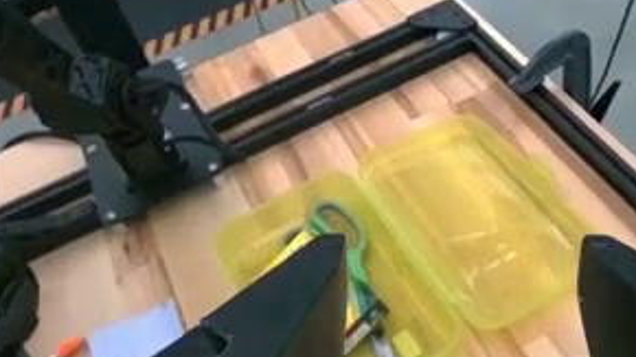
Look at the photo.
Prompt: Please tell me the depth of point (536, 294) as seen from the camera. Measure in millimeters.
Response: Looks like 576mm.

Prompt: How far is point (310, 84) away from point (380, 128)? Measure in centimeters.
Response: Somewhere around 11cm.

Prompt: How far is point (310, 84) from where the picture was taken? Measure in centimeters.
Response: Point (310, 84) sits about 80cm away.

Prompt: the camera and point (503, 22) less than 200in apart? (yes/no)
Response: yes

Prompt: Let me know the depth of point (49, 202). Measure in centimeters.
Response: Point (49, 202) sits about 77cm away.

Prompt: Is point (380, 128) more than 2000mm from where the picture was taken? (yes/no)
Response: no

